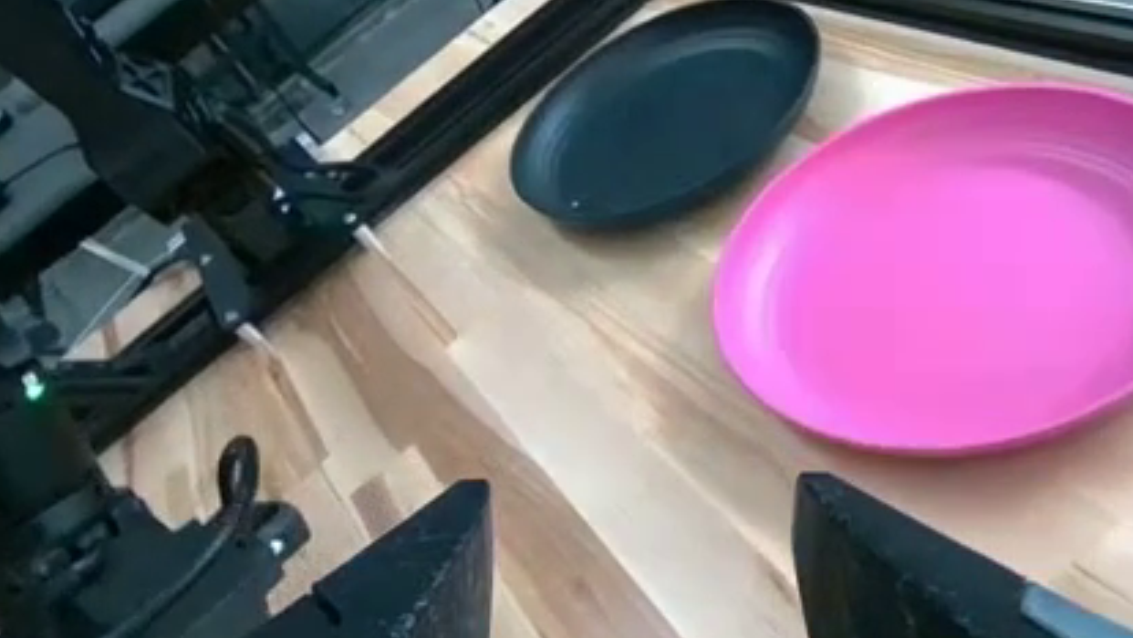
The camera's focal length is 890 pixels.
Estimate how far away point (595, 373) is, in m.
0.446
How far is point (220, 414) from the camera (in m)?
0.589
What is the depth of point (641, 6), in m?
0.677
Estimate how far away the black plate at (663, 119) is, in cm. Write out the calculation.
True size ≈ 19.6 cm
Edges: (516, 191), (817, 40)
Apparent size = sqrt((817 - 516)^2 + (191 - 40)^2) = 337 px
Depth = focal length * true size / apparent size = 890 * 19.6 / 337 = 51.8 cm
